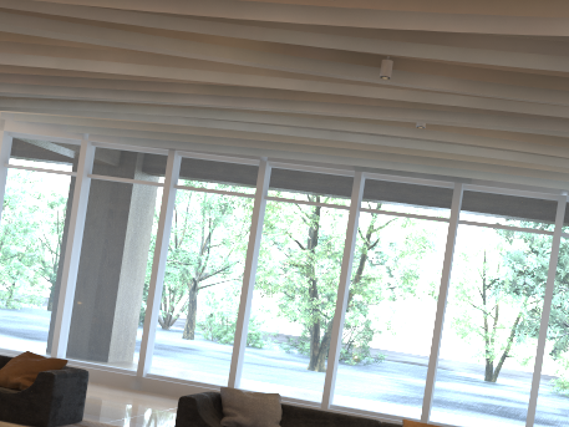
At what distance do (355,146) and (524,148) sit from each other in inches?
131

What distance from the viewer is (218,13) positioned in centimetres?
750

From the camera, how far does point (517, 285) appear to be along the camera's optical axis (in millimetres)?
14861

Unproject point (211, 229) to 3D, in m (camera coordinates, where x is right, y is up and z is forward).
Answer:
(-1.06, -0.24, 15.98)

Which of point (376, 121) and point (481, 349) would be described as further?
point (481, 349)

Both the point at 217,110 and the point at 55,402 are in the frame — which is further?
the point at 217,110

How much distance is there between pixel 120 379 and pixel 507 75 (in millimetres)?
8973

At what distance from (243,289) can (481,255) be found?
3.33 m

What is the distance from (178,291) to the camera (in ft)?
52.5

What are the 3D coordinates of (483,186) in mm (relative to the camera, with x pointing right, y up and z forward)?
(2670, 360, 14891)

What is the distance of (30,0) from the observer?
8.17 metres

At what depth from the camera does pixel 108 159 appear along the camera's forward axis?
1648 centimetres

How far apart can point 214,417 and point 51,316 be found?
6251 millimetres

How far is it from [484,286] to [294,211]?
2875 millimetres

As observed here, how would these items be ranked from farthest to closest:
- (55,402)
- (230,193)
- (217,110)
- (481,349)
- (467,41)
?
(230,193)
(481,349)
(217,110)
(55,402)
(467,41)

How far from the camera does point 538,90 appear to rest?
873 centimetres

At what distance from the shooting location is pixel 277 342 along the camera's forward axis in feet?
51.1

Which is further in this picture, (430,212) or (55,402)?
(430,212)

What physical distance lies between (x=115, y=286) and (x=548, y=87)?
9.11 meters

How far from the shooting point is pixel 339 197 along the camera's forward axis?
51.1 ft

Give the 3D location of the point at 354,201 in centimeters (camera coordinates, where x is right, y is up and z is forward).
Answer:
(96, 17, 1529)

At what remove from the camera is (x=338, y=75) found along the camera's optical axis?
29.5 ft

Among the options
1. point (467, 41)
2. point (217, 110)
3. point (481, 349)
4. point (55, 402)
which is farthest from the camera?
point (481, 349)
